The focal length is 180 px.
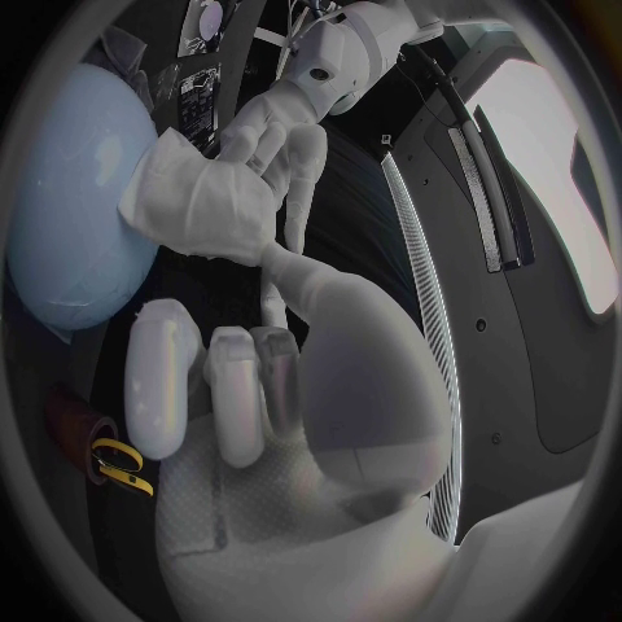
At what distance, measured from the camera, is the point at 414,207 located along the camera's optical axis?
5.645 feet

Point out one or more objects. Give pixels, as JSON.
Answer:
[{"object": "pale blue balloon", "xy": [65, 195]}, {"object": "white sheet mask", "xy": [201, 206]}, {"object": "scissors", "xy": [119, 464]}]

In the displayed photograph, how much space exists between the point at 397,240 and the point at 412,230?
290 millimetres

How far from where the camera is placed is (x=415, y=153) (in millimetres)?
1820

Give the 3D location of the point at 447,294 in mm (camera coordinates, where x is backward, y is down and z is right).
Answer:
(-1252, -112, 1262)

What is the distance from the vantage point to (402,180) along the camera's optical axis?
193.1 cm

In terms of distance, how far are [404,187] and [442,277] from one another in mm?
1200

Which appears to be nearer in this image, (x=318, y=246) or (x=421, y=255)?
(x=318, y=246)

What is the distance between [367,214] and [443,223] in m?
0.850

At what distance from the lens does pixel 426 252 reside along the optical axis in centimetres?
149.4

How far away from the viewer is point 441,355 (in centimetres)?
116.6

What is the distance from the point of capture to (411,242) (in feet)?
5.415

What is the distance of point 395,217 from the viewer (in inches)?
70.77

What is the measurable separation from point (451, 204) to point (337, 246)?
1.409 metres

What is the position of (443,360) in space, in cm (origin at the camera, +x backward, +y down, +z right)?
(-113.9, 33.0, 112.3)

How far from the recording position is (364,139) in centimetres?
214.9

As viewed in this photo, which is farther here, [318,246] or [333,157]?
[333,157]

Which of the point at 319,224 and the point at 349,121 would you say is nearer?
the point at 319,224
